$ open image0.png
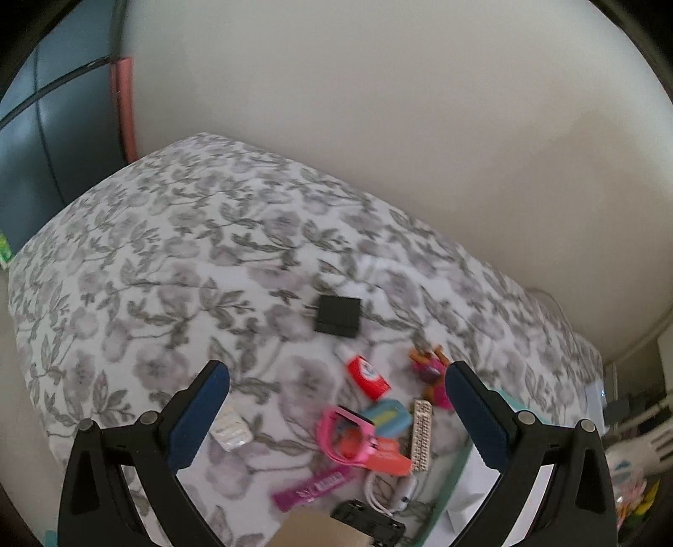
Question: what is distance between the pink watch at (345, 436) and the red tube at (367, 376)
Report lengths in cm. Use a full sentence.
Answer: In the real scene, the pink watch at (345, 436) and the red tube at (367, 376) are separated by 6.7 cm, point to point.

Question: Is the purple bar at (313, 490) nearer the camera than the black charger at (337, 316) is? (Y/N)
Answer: Y

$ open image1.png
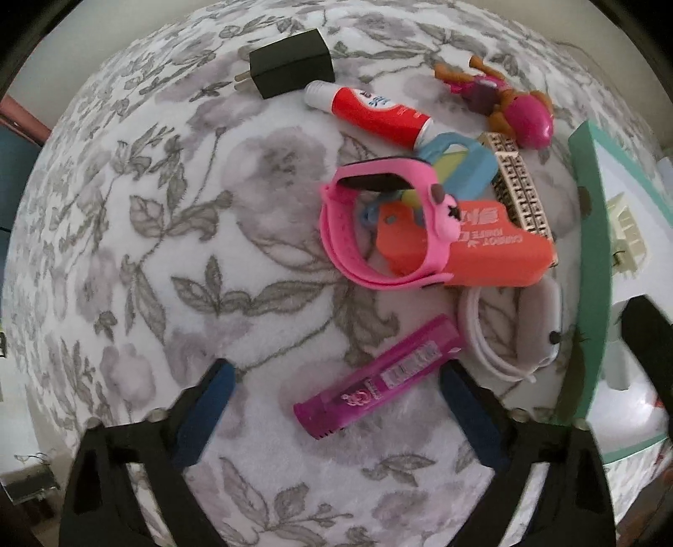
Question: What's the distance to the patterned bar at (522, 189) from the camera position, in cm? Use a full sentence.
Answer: The patterned bar at (522, 189) has a depth from the camera of 10.2 cm.

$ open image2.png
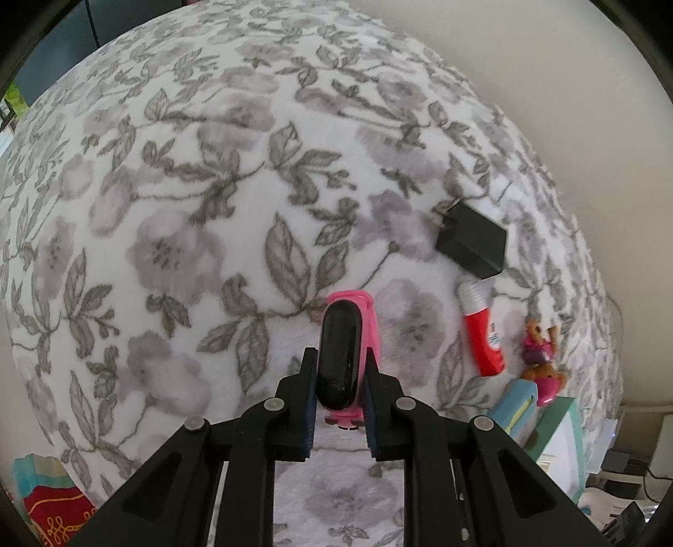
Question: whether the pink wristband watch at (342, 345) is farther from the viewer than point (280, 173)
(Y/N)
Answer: N

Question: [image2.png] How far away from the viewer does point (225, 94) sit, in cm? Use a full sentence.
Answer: The camera sees point (225, 94) at a depth of 17.0 cm.

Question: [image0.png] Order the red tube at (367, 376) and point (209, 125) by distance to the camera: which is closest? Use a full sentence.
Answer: The nearer to the camera, of the red tube at (367, 376) and point (209, 125), is the red tube at (367, 376).

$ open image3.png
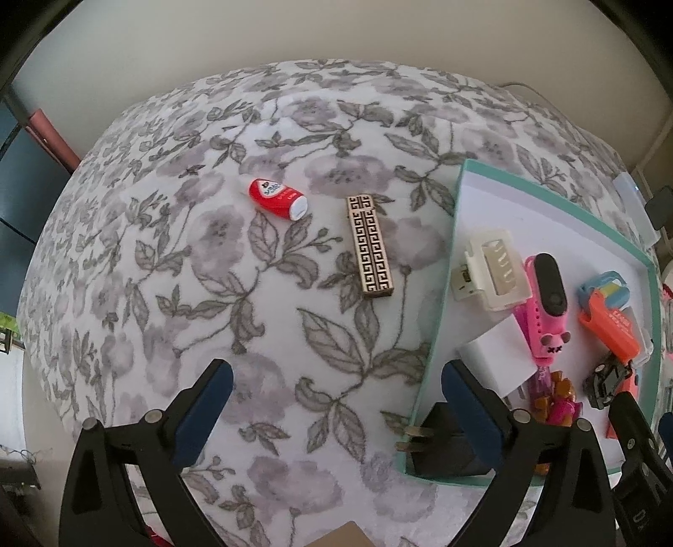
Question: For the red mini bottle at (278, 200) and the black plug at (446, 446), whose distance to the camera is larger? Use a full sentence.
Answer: Out of the red mini bottle at (278, 200) and the black plug at (446, 446), the one further from the camera is the red mini bottle.

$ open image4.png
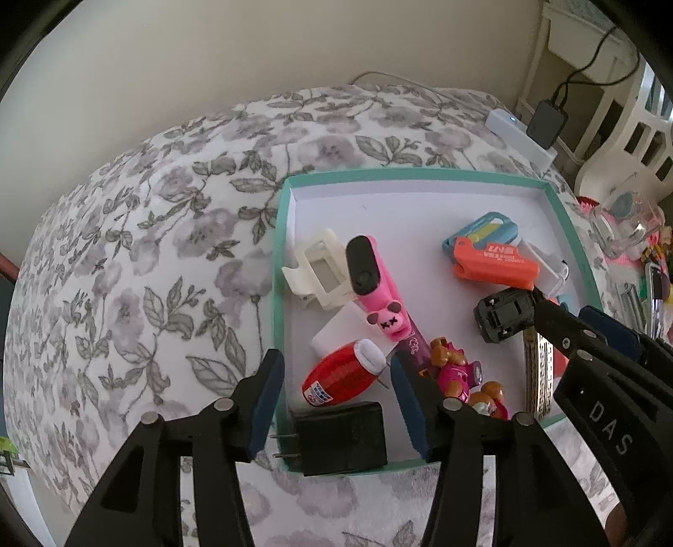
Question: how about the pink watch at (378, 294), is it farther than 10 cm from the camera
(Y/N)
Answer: Y

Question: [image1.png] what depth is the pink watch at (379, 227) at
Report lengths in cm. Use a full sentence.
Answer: The pink watch at (379, 227) lies at roughly 10.0 cm from the camera.

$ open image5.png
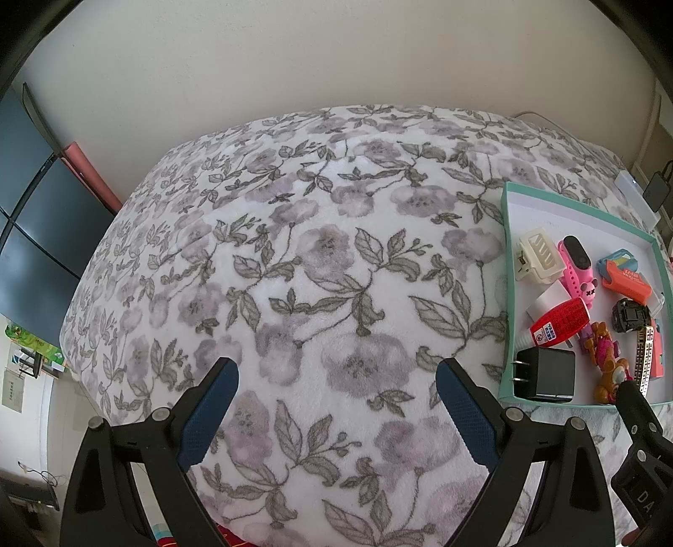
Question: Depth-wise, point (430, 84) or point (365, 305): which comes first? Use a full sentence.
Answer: Comparing point (430, 84) with point (365, 305), the nearer to the camera is point (365, 305).

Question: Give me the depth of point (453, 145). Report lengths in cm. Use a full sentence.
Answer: The camera is separated from point (453, 145) by 31.8 cm.

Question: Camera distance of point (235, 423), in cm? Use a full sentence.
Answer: Point (235, 423) has a depth from the camera of 20.9 cm.

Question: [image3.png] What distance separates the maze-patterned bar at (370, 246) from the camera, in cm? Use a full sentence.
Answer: The estimated depth of the maze-patterned bar at (370, 246) from the camera is 17.6 cm.

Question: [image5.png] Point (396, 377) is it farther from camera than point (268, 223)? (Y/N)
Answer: N

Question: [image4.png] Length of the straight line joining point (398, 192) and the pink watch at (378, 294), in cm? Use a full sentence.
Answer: The distance of point (398, 192) from the pink watch at (378, 294) is about 14.6 cm.

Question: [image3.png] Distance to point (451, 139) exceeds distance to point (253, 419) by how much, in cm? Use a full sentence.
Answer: The additional distance from the camera to point (451, 139), beyond point (253, 419), is 5.9 cm.

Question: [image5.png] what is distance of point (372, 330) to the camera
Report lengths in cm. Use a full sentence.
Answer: Point (372, 330) lies at roughly 22.5 cm from the camera.

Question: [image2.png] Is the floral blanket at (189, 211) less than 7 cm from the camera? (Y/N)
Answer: N

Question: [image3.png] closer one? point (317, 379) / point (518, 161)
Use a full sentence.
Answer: Between point (317, 379) and point (518, 161), the lens is nearest to point (317, 379).

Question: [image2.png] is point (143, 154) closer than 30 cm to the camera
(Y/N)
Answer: Y

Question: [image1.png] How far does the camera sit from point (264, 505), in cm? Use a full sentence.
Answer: Along the camera's viewing axis, point (264, 505) is 10.9 cm out.

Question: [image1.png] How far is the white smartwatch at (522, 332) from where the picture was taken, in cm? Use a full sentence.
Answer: The white smartwatch at (522, 332) appears at a camera distance of 10.1 cm.

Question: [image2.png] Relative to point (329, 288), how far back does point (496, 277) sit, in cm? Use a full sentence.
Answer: Relative to the camera, point (496, 277) is deeper than point (329, 288) by 3.7 cm.

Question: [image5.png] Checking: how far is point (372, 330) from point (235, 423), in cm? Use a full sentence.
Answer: Measured in 3D, the distance from point (372, 330) to point (235, 423) is 15.9 cm.

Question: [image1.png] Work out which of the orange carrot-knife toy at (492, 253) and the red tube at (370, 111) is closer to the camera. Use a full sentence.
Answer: Of the orange carrot-knife toy at (492, 253) and the red tube at (370, 111), the one in front from the camera's view is the orange carrot-knife toy.

